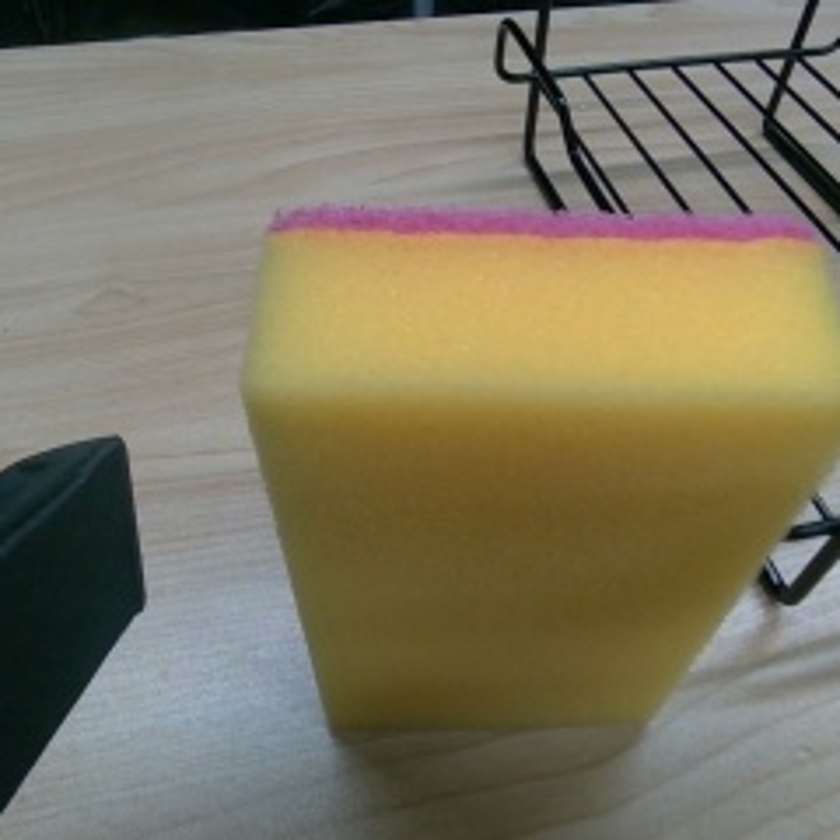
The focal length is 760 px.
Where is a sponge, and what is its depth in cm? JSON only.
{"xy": [561, 393], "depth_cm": 8.2}
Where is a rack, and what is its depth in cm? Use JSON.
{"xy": [726, 131], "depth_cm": 31.7}
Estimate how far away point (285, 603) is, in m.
0.179
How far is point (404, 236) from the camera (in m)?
0.093
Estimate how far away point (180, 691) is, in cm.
16.6
